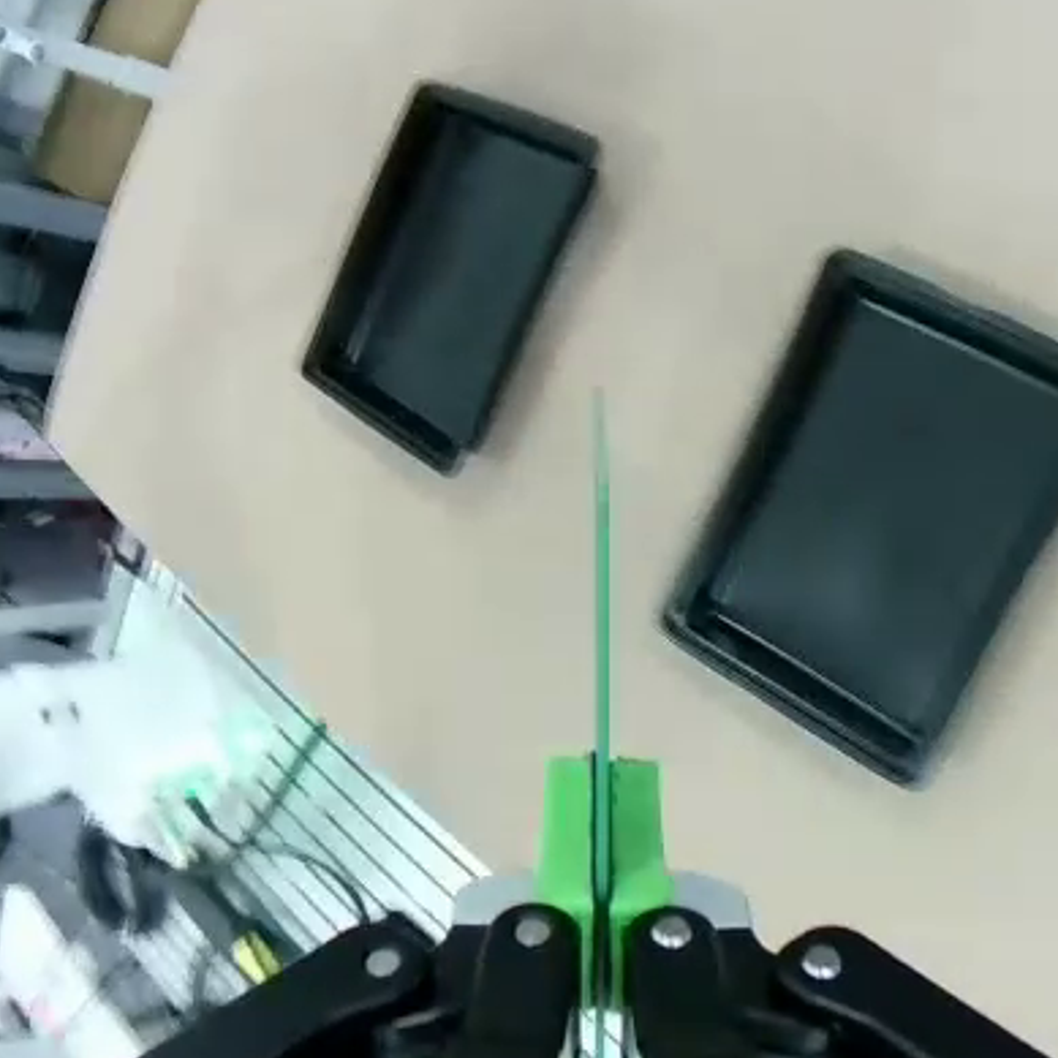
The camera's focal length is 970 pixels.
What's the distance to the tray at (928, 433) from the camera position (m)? I'd estimate 0.405 m.
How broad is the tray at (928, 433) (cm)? Probably around 13.0 cm.
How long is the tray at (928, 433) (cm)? Around 19.0 cm, longest side.
